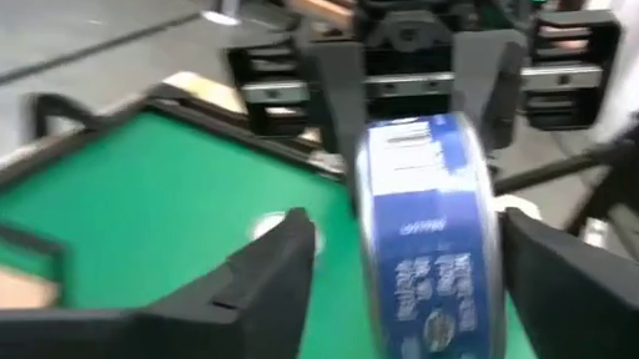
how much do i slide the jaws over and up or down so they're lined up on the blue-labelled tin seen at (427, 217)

5 mm to the right, then 5 mm up

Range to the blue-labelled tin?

105 mm

